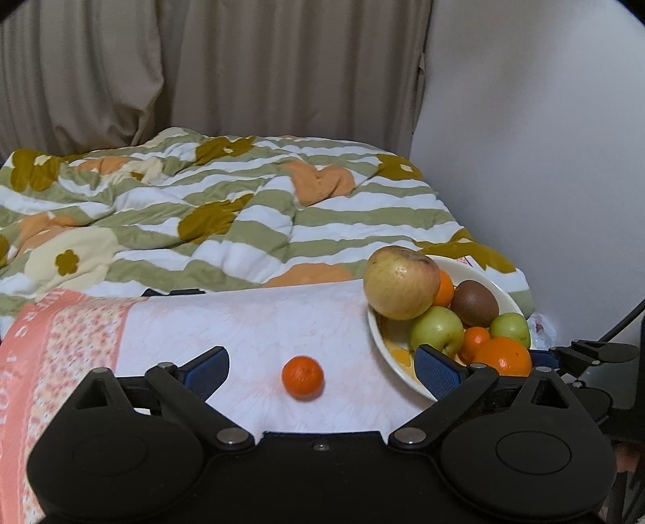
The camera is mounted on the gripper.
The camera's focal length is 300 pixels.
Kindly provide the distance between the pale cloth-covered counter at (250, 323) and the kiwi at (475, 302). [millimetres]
247 mm

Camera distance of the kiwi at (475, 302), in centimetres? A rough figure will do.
31 cm

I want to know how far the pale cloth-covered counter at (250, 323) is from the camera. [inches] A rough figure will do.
12 in

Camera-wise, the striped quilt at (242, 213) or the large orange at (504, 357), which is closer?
the large orange

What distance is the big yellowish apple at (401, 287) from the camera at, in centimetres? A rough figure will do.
25 cm

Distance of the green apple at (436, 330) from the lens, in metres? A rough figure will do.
0.26 m

